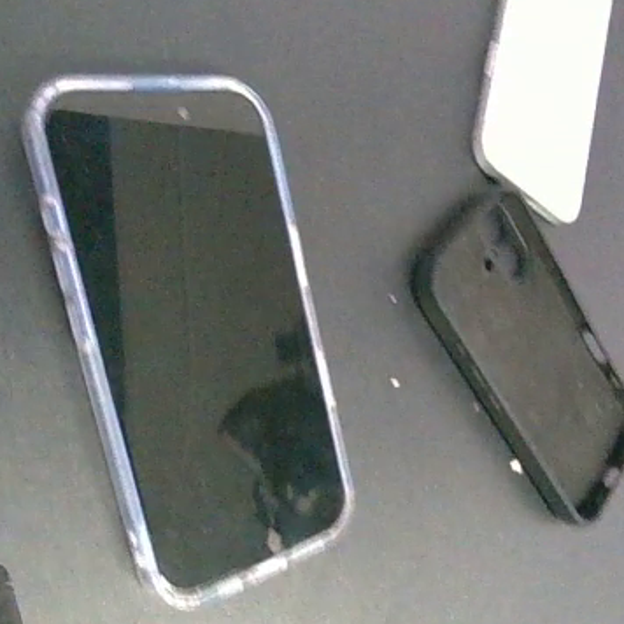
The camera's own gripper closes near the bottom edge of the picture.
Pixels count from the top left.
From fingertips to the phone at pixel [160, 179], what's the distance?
147 mm away.

